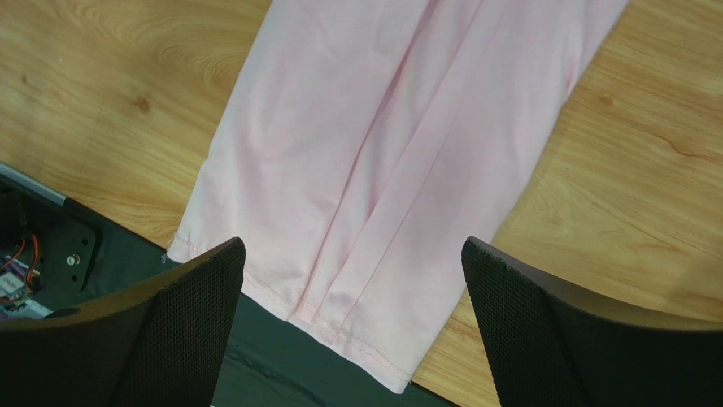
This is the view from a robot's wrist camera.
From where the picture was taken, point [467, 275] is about 146mm away.
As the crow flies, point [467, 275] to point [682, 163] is 213mm.
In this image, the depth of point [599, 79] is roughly 251mm.
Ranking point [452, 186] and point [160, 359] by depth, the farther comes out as point [452, 186].
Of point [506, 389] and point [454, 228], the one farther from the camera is point [454, 228].
